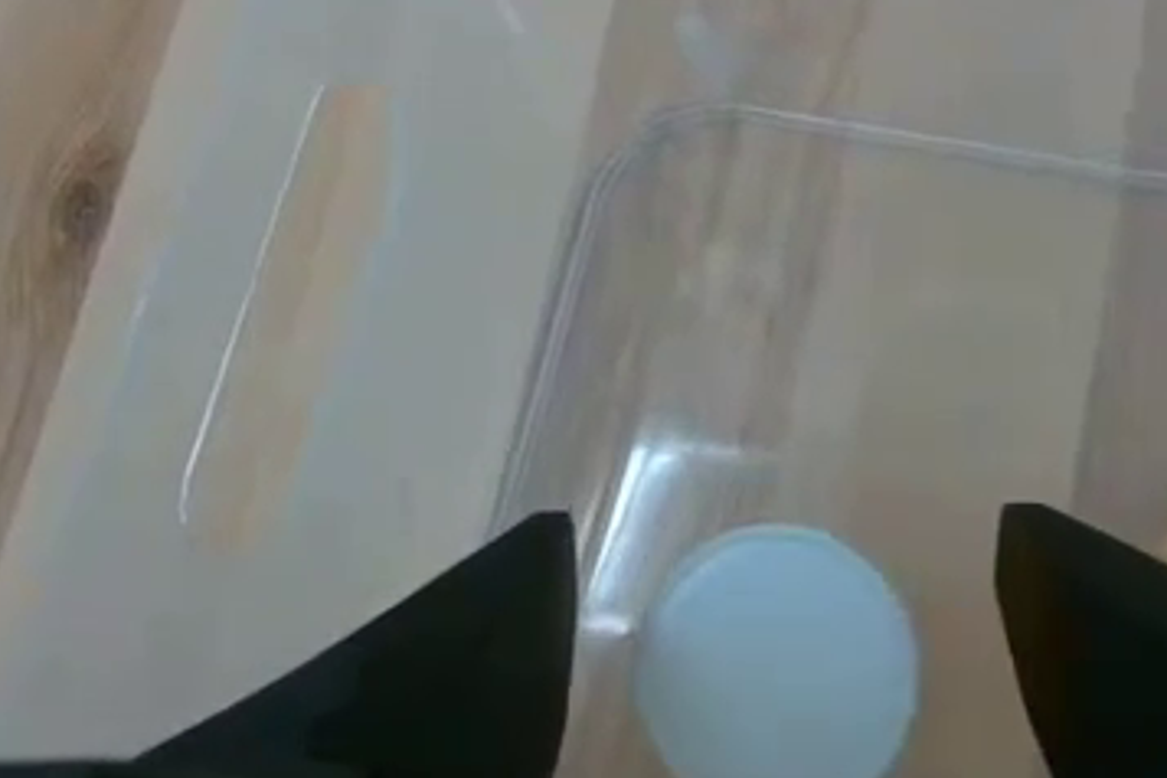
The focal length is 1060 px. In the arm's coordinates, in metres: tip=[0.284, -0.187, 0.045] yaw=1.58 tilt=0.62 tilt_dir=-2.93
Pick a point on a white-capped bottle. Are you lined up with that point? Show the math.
White-capped bottle: pixel (773, 671)
Going straight down, the gripper lands at: (780, 555)
Gap right in the picture ≈ 0.000 m
Gap up in the picture ≈ -0.012 m
Picture right, in the arm's axes = (cos(yaw), sin(yaw)) = (cos(1.58), sin(1.58)) = (-0.009, 1.000)
Picture up, in the arm's axes = (-sin(yaw), cos(yaw)) = (-1.000, -0.009)
Move = gap right × picture right + gap up × picture up = 0.000 × (-0.009, 1.000) + (-0.012) × (-1.000, -0.009) = (0.012, 0.000) m
Target = tip + move = (0.284, -0.187) + (0.012, 0.000) = (0.296, -0.187) m
Length of the move = √(0.012² + 0.000²) = 0.012 m
Lined up (within 0.02 m)? 0.012 < 0.02, so yes
